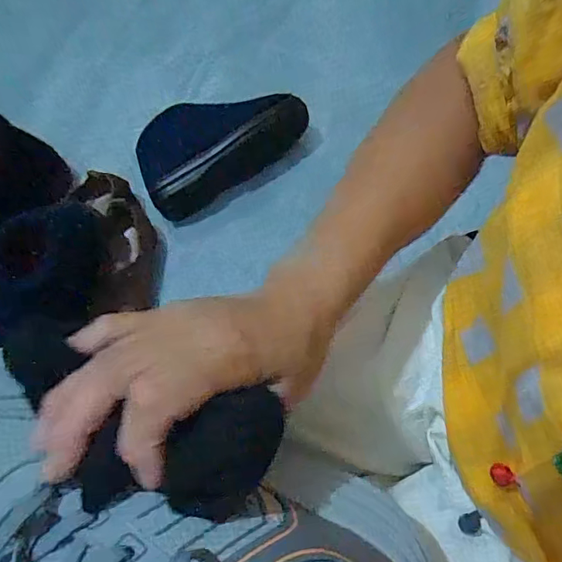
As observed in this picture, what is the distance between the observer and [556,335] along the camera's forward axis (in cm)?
23.9

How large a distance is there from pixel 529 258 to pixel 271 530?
180 mm

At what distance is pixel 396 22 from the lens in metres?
1.163

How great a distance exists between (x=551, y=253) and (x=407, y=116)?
14.0 cm

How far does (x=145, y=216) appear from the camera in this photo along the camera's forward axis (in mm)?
863

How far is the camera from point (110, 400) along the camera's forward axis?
0.674ft

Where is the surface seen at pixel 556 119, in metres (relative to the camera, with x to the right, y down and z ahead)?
(0.137, -0.079, 0.256)

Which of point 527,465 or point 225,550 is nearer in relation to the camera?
point 225,550

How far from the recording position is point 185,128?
866 mm

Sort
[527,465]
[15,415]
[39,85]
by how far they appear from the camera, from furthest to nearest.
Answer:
[39,85] > [527,465] > [15,415]

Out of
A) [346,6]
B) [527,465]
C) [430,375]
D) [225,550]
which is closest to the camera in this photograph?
[225,550]

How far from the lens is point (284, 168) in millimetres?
916

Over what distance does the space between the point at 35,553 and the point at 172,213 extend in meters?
0.711

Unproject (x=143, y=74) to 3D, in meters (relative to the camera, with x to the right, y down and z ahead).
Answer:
(-0.354, -0.529, 1.388)

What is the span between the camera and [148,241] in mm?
867

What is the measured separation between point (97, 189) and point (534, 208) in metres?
0.713

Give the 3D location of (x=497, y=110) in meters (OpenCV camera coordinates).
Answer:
(0.128, -0.100, 0.307)

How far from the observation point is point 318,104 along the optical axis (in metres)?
1.280

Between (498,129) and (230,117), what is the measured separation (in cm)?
61.0

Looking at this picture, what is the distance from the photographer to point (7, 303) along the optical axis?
2.869 feet

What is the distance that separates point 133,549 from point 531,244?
0.229 m

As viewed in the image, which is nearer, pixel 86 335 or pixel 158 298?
pixel 86 335
